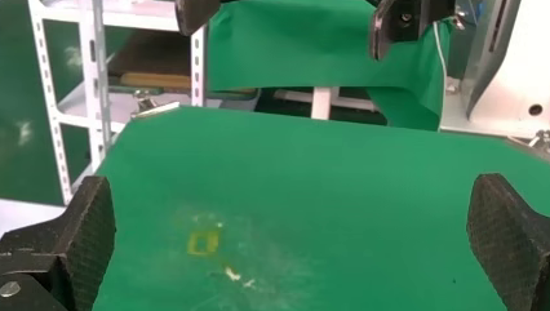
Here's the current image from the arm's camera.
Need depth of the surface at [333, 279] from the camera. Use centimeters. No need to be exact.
It's roughly 54 centimeters from the lens.
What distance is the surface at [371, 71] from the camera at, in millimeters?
I'd say 1300 millimeters.
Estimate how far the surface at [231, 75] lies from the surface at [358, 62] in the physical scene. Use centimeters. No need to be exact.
Best guess: 29 centimeters.
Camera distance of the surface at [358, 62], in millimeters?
It's about 1284 millimeters away.
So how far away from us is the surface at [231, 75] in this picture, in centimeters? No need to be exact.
Approximately 128 centimeters.
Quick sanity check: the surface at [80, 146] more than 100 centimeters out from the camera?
Yes
